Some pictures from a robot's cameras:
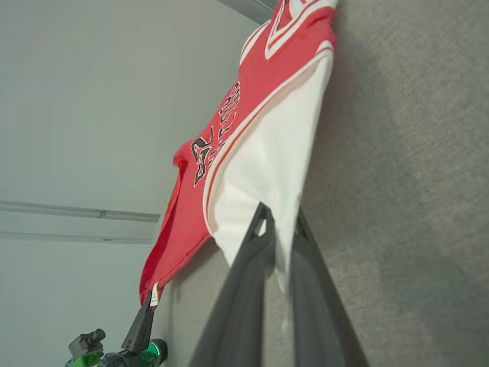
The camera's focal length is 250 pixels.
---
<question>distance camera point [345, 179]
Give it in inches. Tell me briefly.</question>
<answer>It's roughly 5.5 in from the lens.</answer>
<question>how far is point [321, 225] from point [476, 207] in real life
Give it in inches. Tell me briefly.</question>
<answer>Straight line: 3.1 in.</answer>
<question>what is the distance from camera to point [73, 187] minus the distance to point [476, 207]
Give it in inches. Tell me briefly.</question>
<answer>Just about 32.2 in.</answer>
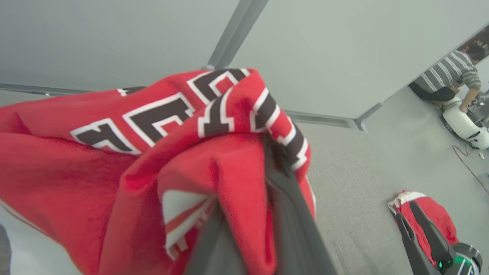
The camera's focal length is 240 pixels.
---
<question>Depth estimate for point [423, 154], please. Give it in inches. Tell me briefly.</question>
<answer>About 77.3 in.</answer>
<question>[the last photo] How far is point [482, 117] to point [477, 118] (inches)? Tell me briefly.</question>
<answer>approx 1.8 in</answer>
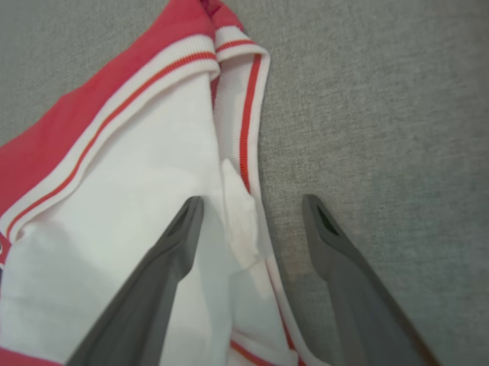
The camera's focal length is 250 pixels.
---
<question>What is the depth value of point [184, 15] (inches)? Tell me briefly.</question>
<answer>Somewhere near 4.2 in.</answer>
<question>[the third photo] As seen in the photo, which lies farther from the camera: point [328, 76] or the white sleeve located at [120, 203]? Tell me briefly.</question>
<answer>That would be the white sleeve located at [120, 203].</answer>
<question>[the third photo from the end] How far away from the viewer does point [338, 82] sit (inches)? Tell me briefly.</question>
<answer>Maybe 6.2 in.</answer>
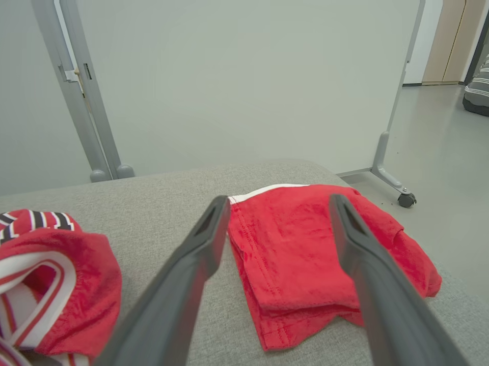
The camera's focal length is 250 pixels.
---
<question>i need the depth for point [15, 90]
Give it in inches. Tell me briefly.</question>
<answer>21.2 in.</answer>
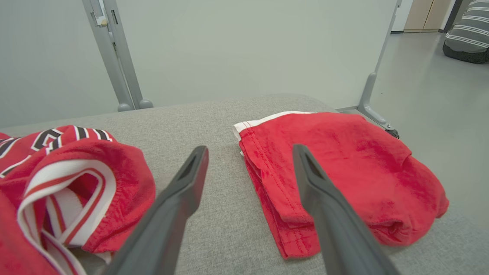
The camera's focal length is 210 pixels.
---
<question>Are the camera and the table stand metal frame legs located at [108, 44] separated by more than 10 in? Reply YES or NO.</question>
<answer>YES</answer>
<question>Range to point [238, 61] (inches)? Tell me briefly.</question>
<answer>Somewhere near 26.9 in.</answer>
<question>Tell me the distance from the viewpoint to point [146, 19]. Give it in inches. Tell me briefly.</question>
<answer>Around 21.0 in.</answer>
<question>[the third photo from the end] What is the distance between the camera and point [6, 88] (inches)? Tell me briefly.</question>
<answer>7.1 in from the camera.</answer>
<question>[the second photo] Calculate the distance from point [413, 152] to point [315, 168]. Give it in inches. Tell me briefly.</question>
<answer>approx 74.9 in</answer>
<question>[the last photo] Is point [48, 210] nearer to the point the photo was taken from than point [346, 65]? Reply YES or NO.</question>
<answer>YES</answer>
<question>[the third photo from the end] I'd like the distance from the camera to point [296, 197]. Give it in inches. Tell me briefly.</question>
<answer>About 3.9 in.</answer>
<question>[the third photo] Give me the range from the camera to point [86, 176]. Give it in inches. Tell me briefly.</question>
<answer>I'd estimate 5.3 in.</answer>
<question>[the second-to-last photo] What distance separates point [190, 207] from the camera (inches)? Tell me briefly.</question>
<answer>It's about 12.7 in away.</answer>
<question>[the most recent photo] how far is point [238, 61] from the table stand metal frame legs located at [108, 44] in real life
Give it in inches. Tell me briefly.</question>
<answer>Close to 14.3 in.</answer>
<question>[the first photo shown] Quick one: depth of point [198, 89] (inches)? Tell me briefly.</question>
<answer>26.3 in, roughly.</answer>
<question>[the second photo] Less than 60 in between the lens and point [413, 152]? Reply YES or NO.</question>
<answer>NO</answer>
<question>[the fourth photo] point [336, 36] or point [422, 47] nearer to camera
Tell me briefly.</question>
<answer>Point [336, 36] is the nearer one.</answer>
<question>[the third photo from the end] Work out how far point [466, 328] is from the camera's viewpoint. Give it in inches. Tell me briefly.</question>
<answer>The camera is 3.2 in from point [466, 328].</answer>
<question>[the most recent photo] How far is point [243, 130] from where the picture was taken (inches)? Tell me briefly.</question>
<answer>The depth is 9.8 in.</answer>
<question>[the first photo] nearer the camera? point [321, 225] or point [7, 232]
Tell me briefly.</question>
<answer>It looks like point [321, 225] is nearer.</answer>
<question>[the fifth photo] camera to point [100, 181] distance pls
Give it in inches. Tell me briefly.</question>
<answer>6.1 in from the camera.</answer>
